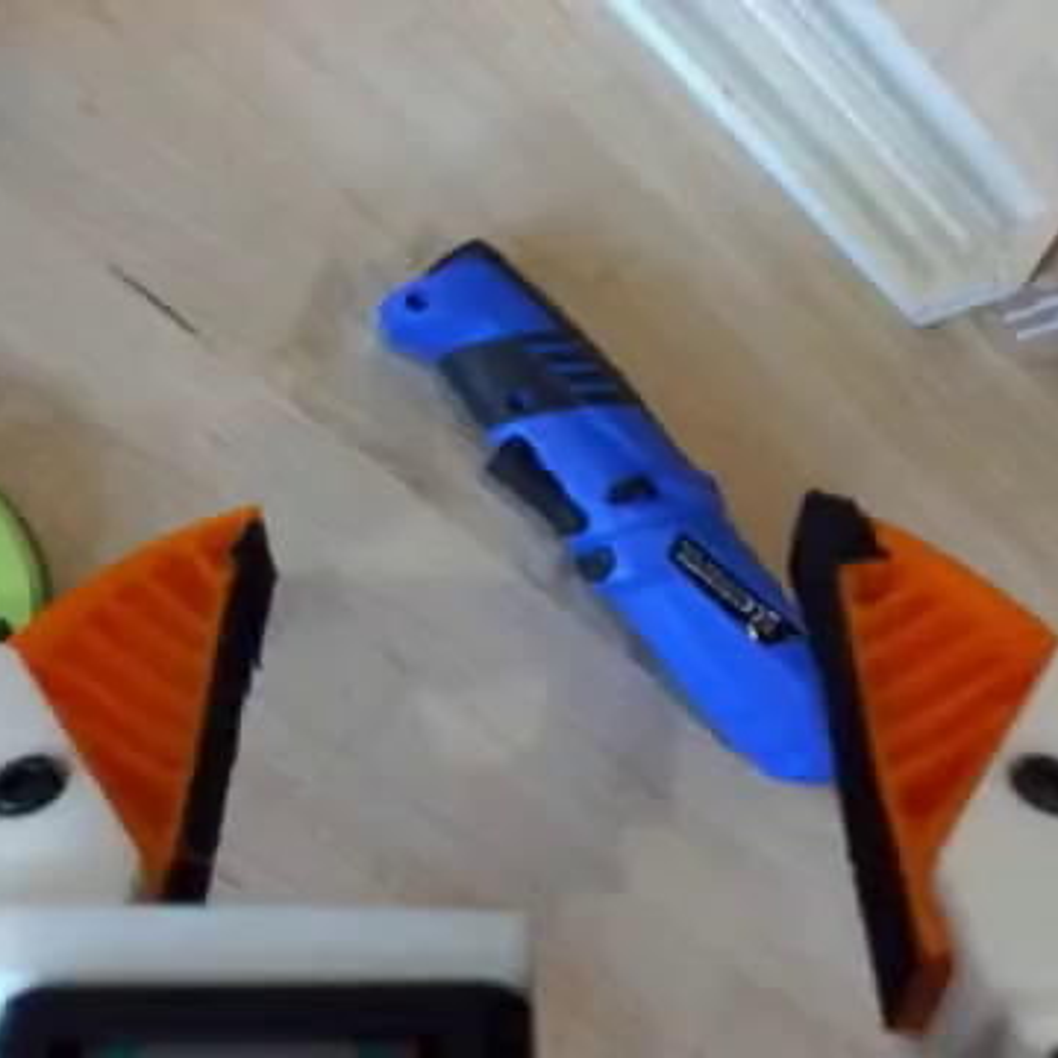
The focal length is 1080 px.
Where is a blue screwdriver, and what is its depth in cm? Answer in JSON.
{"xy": [621, 545], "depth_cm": 33.3}
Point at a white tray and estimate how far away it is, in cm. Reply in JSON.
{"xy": [886, 119], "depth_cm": 39.8}
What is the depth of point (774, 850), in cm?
38.4
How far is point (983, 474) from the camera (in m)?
0.445
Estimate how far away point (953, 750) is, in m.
0.129
